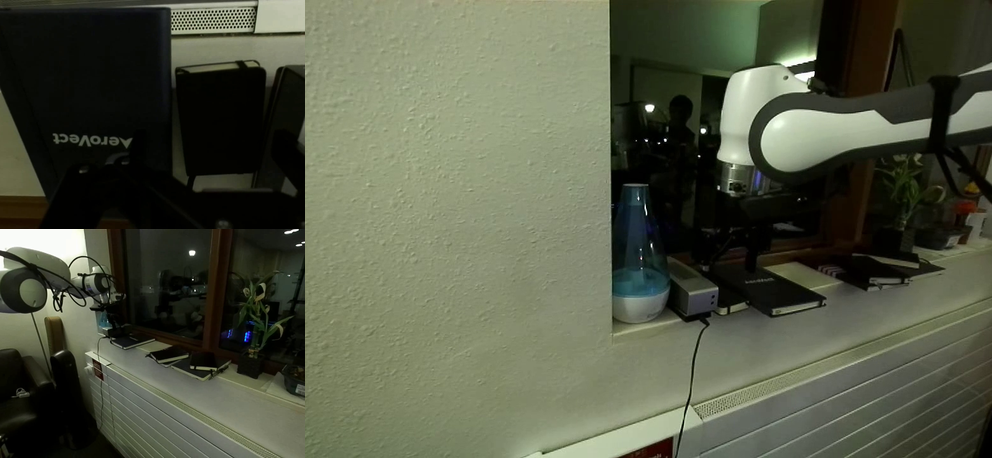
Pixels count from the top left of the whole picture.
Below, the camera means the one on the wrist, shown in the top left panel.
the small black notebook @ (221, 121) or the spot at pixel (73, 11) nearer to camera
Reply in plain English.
From the camera's viewpoint, the closer of the small black notebook @ (221, 121) and the spot at pixel (73, 11) is the spot at pixel (73, 11).
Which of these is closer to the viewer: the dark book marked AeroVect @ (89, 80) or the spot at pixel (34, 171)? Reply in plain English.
Of the dark book marked AeroVect @ (89, 80) and the spot at pixel (34, 171), the camera is closer to the dark book marked AeroVect @ (89, 80).
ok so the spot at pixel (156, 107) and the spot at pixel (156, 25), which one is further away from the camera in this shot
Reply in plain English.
Seen from the camera, of the spot at pixel (156, 107) and the spot at pixel (156, 25) the further one is the spot at pixel (156, 107).
